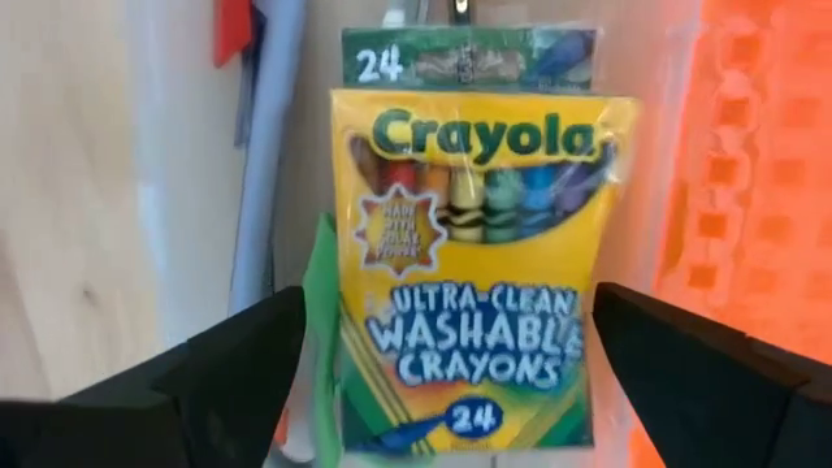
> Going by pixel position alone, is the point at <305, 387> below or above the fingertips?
below
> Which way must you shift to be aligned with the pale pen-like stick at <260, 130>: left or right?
left
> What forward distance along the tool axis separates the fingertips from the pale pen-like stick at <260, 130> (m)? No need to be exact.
approximately 0.04 m
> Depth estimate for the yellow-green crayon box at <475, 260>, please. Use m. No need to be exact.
approximately 0.10 m
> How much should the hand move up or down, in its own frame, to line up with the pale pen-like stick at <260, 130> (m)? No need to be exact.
up by 0.04 m
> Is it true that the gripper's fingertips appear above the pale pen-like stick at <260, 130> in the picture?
no
